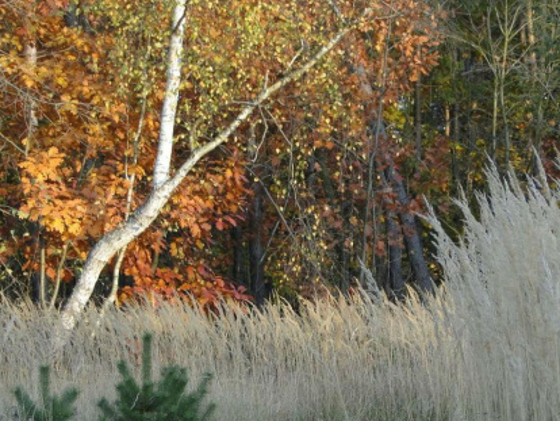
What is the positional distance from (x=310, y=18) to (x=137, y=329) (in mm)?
5293

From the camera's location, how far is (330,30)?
84.4 ft

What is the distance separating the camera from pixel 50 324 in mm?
20278

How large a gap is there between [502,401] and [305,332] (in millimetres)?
11200

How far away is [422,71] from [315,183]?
3700 millimetres

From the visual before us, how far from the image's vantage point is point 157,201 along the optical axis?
885 inches

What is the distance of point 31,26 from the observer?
2392 cm

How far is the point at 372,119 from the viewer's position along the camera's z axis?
95.4ft

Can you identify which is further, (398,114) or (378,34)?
(398,114)

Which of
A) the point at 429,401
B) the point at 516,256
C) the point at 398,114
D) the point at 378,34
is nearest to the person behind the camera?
the point at 516,256

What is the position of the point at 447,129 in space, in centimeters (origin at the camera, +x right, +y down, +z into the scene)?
(273, -133, 3453)

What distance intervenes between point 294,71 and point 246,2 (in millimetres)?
936

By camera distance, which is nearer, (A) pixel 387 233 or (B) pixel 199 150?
(B) pixel 199 150

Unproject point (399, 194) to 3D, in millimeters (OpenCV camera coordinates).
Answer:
(1703, -231, 30067)

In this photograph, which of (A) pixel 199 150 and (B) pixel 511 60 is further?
(B) pixel 511 60

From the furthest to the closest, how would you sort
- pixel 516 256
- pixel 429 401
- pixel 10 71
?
pixel 10 71, pixel 429 401, pixel 516 256

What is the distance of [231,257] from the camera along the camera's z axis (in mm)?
33034

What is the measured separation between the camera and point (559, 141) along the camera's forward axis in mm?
31833

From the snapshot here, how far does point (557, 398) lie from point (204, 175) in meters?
20.4

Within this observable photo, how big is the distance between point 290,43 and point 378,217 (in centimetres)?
587

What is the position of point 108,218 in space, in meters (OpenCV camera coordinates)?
(-1.92, 0.09, 23.76)

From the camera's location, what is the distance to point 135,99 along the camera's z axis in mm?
25792

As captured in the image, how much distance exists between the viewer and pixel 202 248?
3013 cm
